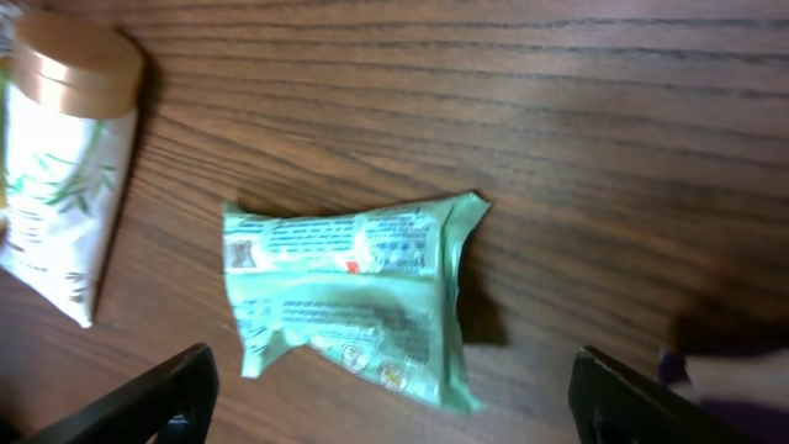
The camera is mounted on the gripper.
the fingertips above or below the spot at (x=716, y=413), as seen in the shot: above
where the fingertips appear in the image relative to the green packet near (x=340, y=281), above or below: below
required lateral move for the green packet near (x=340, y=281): left
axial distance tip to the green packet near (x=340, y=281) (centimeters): 5.9
